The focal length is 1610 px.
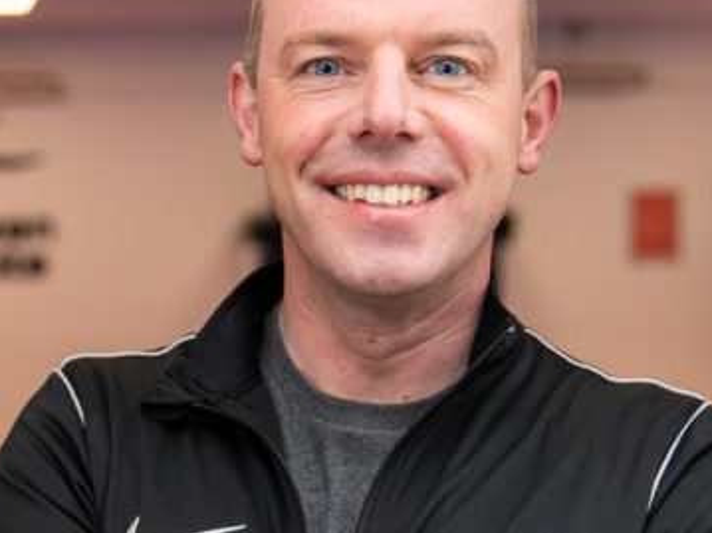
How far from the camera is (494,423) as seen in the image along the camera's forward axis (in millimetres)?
1578

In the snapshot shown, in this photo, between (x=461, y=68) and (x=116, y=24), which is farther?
(x=116, y=24)

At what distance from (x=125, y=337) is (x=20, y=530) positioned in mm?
9342

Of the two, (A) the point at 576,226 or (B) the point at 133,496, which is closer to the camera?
(B) the point at 133,496

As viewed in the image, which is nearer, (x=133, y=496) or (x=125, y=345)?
(x=133, y=496)

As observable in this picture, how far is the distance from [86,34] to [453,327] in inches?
373

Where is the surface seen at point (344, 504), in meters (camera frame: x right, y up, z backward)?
(-0.01, -0.23, -1.57)

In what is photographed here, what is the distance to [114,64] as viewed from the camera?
10.8m

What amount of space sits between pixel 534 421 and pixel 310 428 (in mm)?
219

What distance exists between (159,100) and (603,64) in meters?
3.05

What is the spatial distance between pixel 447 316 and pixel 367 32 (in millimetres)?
295

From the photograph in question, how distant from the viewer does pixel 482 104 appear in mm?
1507

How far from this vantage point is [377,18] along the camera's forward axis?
1.48 m

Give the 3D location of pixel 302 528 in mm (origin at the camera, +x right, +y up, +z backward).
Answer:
(-50, -248, -1516)

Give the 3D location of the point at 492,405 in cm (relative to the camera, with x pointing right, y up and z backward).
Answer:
(13, -14, -158)

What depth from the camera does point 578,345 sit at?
11.3 meters

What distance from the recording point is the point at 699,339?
11744 mm

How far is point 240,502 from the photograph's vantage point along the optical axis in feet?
5.05

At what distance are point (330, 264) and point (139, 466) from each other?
0.93 feet

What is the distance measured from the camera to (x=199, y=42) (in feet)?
36.0

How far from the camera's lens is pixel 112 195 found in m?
10.9
